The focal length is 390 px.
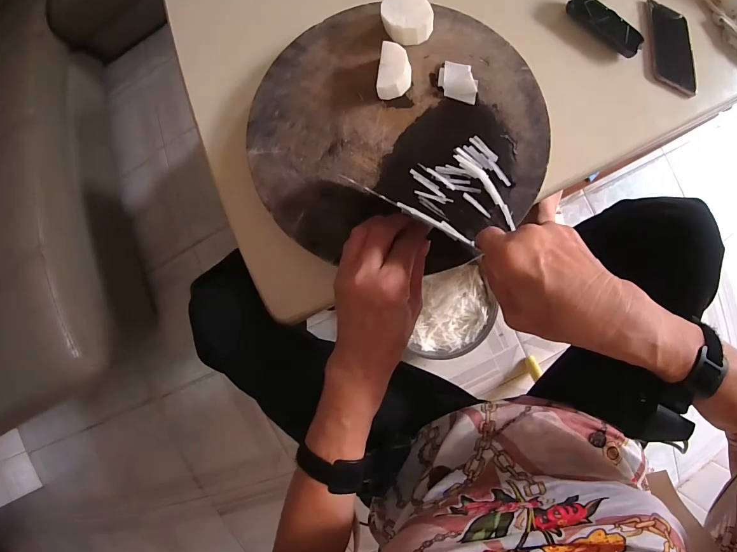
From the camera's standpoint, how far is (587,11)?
357 millimetres

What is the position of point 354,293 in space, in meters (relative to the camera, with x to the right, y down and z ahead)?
(-0.010, 0.013, 0.301)

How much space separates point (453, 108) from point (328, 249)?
186 millimetres

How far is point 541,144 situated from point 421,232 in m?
0.156

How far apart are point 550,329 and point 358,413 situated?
0.557ft

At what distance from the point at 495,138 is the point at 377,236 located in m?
0.160

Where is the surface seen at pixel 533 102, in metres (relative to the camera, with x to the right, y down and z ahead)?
(0.168, -0.179, 0.349)

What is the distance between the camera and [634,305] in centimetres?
21.0

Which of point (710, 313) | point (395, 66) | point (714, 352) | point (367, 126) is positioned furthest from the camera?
point (710, 313)

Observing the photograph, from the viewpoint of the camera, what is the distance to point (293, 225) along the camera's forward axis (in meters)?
0.371

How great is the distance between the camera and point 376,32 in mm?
372

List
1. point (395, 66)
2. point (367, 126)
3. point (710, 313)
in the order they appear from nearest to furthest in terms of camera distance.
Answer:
point (395, 66) < point (367, 126) < point (710, 313)

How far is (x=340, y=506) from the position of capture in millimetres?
311

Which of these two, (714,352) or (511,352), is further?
(511,352)

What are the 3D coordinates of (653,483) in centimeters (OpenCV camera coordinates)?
(28.2, 21.6, 27.6)

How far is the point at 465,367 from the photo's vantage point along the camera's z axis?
0.852 m

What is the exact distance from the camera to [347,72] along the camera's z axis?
1.211ft

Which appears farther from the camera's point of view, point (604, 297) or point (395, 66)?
point (395, 66)

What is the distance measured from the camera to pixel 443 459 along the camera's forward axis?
1.160ft

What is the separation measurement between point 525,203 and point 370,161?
0.504 feet

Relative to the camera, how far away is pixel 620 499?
20.1cm

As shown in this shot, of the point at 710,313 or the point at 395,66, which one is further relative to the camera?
the point at 710,313

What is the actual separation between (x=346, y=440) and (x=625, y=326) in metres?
0.233
